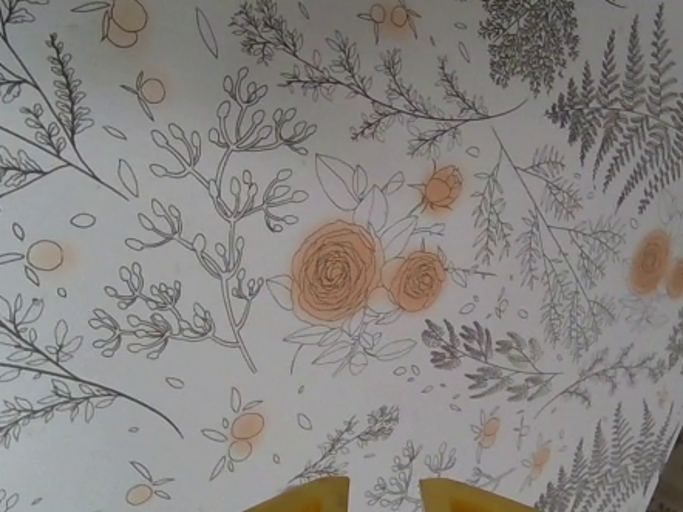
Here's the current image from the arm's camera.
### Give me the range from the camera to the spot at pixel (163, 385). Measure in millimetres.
201 mm

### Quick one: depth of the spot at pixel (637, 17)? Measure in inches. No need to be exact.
11 in

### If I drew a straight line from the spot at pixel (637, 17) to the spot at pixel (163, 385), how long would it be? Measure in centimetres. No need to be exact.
26 cm

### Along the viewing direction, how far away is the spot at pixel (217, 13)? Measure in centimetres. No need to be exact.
18 cm

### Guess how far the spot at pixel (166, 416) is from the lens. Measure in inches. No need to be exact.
8 in

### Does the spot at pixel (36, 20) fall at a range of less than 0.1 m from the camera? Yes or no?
No

